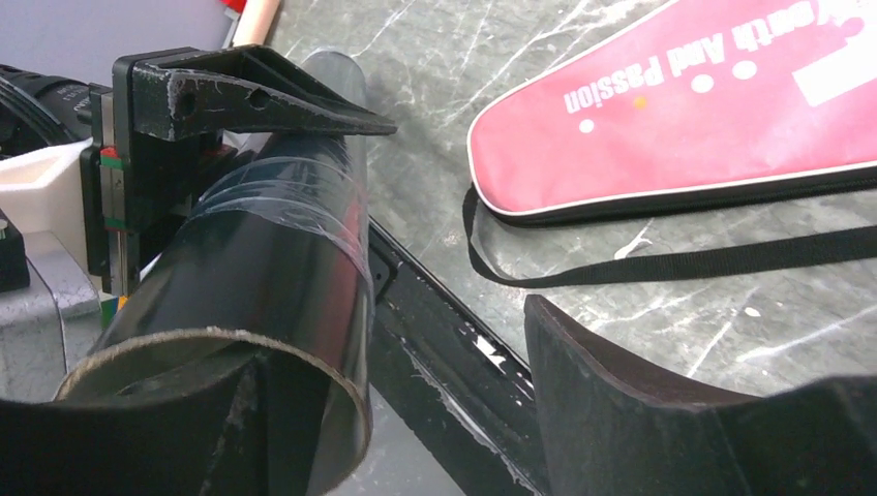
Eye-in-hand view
Prompt: If this photo were rotated a quarter turn counterclockwise, would the long black tube at (256, 281) end up below or above the black strap at (836, 247)? Format: JSON
Response: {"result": "below"}

Prompt: Pushing the black strap at (836, 247) from its left side in the image, would it travel toward the middle or the edge of the photo? Format: JSON
Response: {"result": "the edge"}

